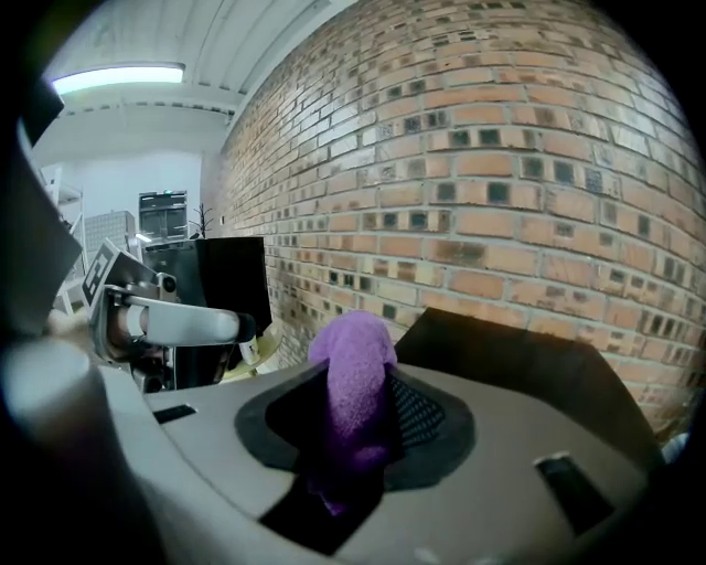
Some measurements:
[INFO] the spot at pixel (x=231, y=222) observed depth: 1387 millimeters
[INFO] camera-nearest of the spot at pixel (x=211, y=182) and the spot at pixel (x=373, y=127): The spot at pixel (x=373, y=127)
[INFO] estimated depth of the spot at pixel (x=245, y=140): 957 millimeters
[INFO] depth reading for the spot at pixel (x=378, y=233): 431 millimeters
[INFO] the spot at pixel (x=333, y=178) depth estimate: 490 millimeters
